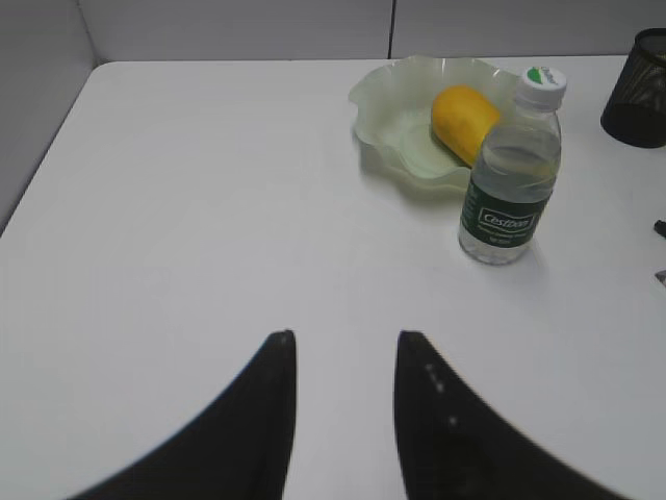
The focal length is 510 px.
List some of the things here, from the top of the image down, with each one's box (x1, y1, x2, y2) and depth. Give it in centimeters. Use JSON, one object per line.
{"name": "black mesh cup", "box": [601, 28, 666, 148], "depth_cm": 55.0}
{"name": "pale green bowl", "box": [349, 56, 517, 189], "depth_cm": 58.4}
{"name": "clear plastic water bottle", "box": [459, 67, 566, 265], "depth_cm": 38.5}
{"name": "orange fruit", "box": [432, 85, 501, 167], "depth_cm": 52.1}

